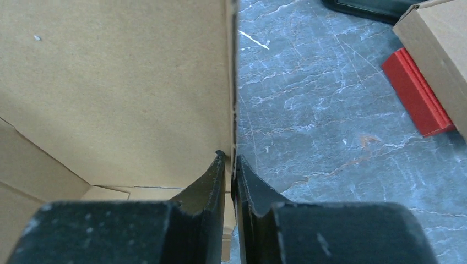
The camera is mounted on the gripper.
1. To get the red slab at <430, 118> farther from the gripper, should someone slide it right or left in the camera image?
Right.
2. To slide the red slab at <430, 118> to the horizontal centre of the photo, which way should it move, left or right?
Left.
